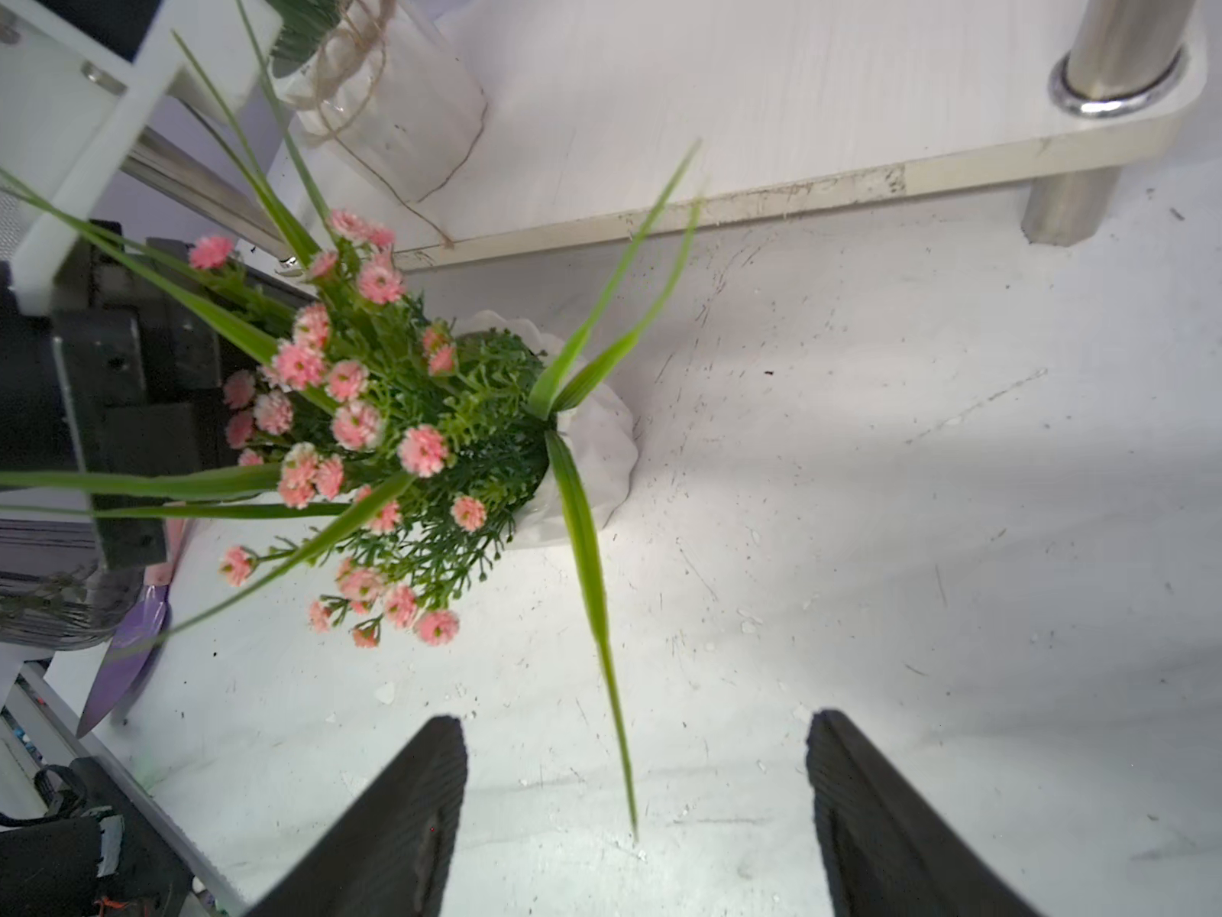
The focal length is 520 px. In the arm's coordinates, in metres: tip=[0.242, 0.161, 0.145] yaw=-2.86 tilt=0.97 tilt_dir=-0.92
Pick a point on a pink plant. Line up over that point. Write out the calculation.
Pink plant: at (417, 460)
Where the gripper would land: (785, 717)
Offset right in the picture ≈ -0.048 m
Offset up in the picture ≈ 0.054 m
Picture right, in the arm's axes = (cos(yaw), sin(yaw)) = (cos(-2.86), sin(-2.86)) = (-0.961, -0.278)
Picture up, in the arm's axes = (-sin(yaw), cos(yaw)) = (0.278, -0.961)
Move = offset right × picture right + offset up × picture up = -0.048 × (-0.961, -0.278) + 0.054 × (0.278, -0.961) = (0.061, -0.039) m
Goal = tip + move = (0.242, 0.161) + (0.061, -0.039) = (0.303, 0.122) m
Length of the move = √(0.061² + (-0.039)²) = 0.072 m
Lined up before moving (within 0.02 m)? 0.072 ≥ 0.02, so no
